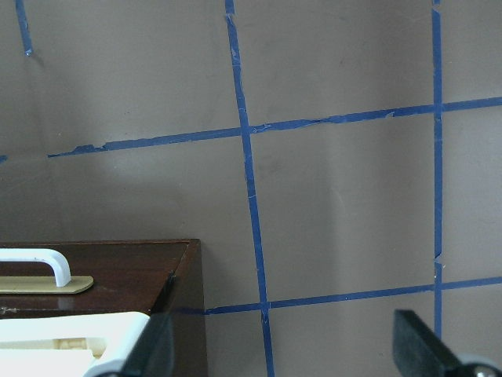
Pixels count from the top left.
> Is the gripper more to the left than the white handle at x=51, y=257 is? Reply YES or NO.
NO.
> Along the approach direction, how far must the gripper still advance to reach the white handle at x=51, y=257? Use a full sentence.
To be level with the white handle at x=51, y=257, the gripper must still advance 0.15 metres.
